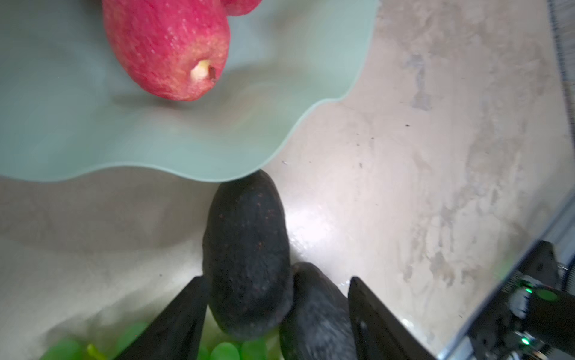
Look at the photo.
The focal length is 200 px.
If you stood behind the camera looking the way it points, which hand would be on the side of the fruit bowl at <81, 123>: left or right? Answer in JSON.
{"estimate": "left"}
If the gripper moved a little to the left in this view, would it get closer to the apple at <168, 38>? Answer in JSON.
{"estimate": "yes"}
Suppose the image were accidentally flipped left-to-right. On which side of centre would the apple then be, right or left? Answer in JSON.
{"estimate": "right"}
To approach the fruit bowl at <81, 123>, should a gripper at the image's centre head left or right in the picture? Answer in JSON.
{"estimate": "left"}
